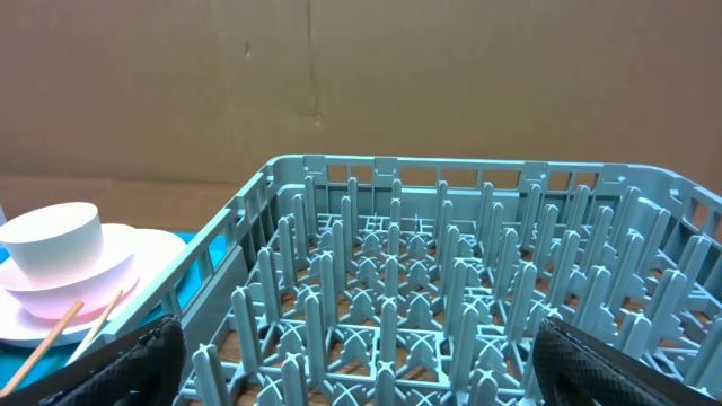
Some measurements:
Moving forward 4 inches along where it's aimed, does the hand stay short of the pink plate seen at column 26, row 328?
=> yes
tcp to the bowl seen at column 51, row 237 along the approach axis, how far
Give it in inches. Round it.
=> around 8 inches
Could you work out how far sideways the hand must move to line up with the bowl seen at column 51, row 237, in inches? Round it.
=> 11 inches to the left
